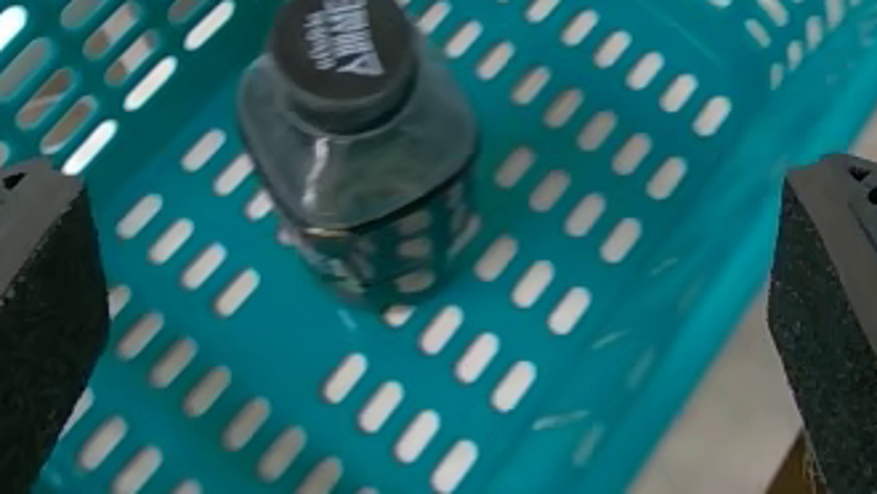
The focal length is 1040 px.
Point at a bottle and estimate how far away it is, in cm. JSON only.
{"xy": [357, 118], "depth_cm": 27.2}
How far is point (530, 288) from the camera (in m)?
0.421
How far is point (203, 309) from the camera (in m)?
0.408
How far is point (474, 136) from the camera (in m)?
0.313
